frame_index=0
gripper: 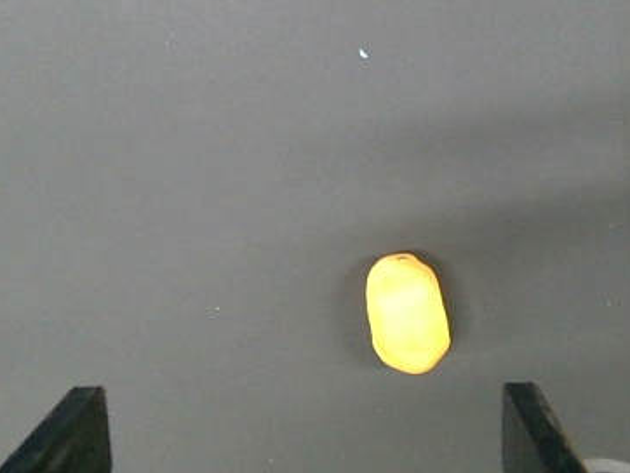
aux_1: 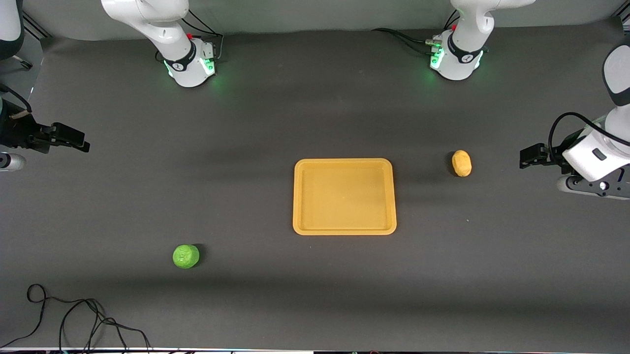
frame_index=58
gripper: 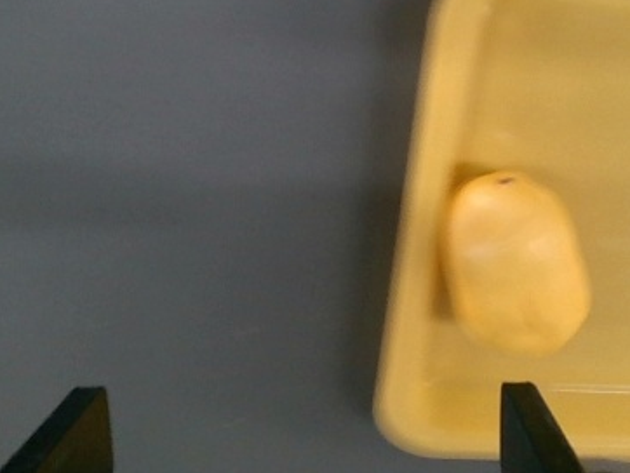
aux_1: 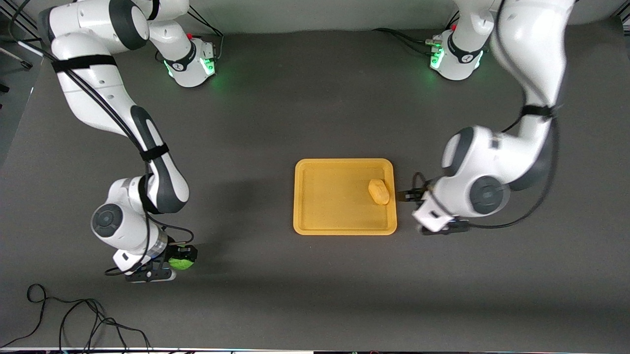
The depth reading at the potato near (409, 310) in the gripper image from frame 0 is 46.6 centimetres.
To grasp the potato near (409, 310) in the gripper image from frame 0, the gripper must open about 5.5 centimetres.
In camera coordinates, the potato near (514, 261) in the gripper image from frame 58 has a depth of 27.7 centimetres.
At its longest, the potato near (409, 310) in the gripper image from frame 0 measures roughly 8.7 centimetres.
